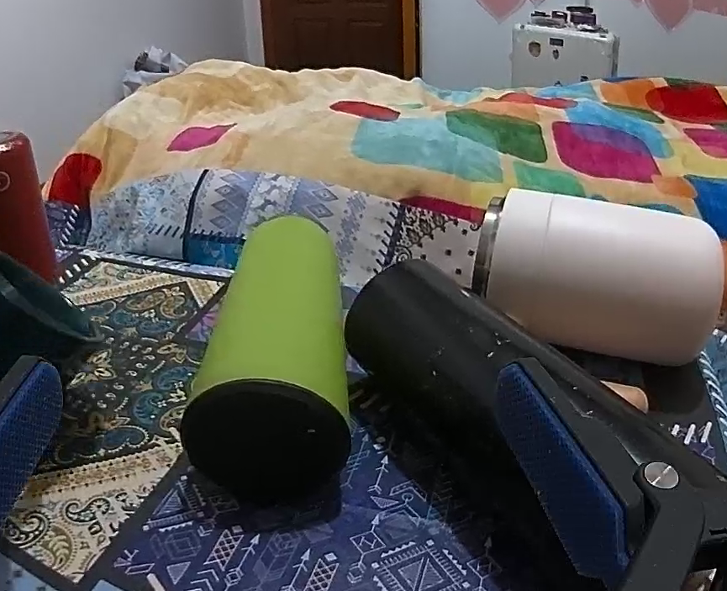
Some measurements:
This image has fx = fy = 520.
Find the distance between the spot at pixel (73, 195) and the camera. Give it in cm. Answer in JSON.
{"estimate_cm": 67}
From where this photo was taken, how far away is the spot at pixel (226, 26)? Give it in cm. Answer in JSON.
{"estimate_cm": 234}
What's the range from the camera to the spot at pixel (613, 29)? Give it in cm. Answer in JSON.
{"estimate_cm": 166}
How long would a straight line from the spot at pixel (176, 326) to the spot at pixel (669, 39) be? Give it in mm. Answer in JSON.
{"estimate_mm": 2111}
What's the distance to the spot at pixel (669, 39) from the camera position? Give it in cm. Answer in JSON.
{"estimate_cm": 161}
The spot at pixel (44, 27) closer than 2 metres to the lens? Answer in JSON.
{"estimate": true}
